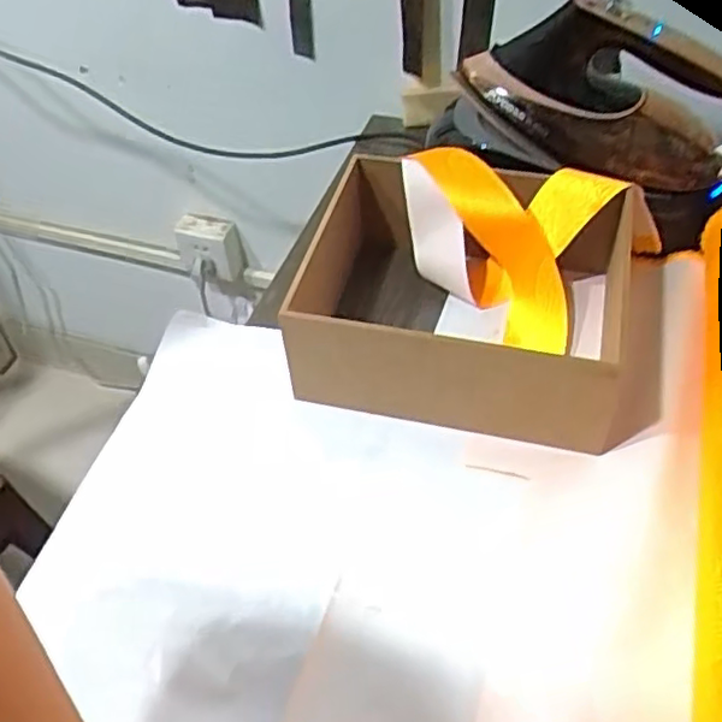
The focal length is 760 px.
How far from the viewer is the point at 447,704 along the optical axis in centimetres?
44.6

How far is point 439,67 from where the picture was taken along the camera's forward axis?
866 millimetres

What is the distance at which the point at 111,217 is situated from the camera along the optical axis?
3.714ft

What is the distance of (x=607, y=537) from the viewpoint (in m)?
0.528

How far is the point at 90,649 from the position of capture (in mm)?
491

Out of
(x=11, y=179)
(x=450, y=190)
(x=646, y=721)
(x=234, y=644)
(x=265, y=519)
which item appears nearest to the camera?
(x=646, y=721)

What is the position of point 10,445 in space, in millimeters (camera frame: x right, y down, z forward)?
(-693, 167, 1497)

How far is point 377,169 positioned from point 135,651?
0.444 metres

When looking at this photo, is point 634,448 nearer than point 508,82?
Yes

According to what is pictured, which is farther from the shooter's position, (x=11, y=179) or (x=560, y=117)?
(x=11, y=179)

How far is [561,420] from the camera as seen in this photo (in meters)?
0.570

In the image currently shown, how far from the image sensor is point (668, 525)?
1.730 ft

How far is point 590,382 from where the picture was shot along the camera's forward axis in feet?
1.740

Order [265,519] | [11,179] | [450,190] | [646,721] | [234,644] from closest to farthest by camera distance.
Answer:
[646,721] < [234,644] < [265,519] < [450,190] < [11,179]

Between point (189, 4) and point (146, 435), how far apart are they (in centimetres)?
51.6

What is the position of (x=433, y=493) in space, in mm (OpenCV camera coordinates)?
(54, 99, 565)

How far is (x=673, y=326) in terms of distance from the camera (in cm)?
65.0

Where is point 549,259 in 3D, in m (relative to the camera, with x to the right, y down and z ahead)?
(0.166, -0.089, 0.667)

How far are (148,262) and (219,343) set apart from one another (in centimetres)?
59.7

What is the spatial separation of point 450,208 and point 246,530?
1.084ft

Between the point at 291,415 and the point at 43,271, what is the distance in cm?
85.4

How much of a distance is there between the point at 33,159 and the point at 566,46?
2.476 feet

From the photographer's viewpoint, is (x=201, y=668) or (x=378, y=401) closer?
(x=201, y=668)
